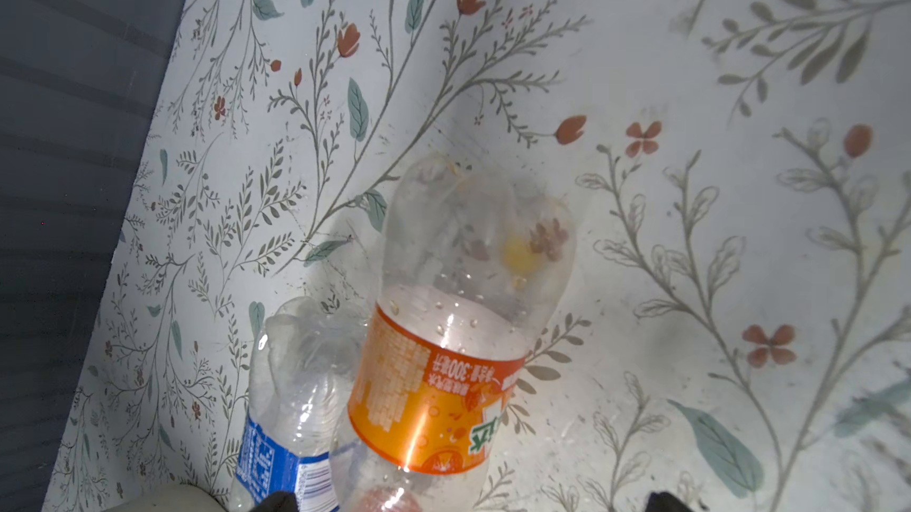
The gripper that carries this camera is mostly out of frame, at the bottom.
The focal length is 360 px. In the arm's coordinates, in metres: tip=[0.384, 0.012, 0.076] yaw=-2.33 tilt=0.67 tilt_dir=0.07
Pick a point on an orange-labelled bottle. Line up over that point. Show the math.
Orange-labelled bottle: at (407, 414)
Spot straight below the gripper: (545, 431)
Gap right in the picture ≈ -0.024 m
Gap up in the picture ≈ 0.020 m
Picture right, in the arm's axes = (cos(yaw), sin(yaw)) = (cos(-2.33), sin(-2.33)) = (-0.688, -0.725)
Picture up, in the arm's axes = (-sin(yaw), cos(yaw)) = (0.725, -0.688)
Move = gap right * picture right + gap up * picture up = -0.024 * (-0.688, -0.725) + 0.020 * (0.725, -0.688) = (0.031, 0.004) m
Goal = tip + move = (0.384, 0.012) + (0.031, 0.004) = (0.415, 0.016) m
Length of the move = sqrt(0.031^2 + 0.004^2) = 0.031 m
Lined up to begin with (within 0.02 m)? 0.031 >= 0.02, so no
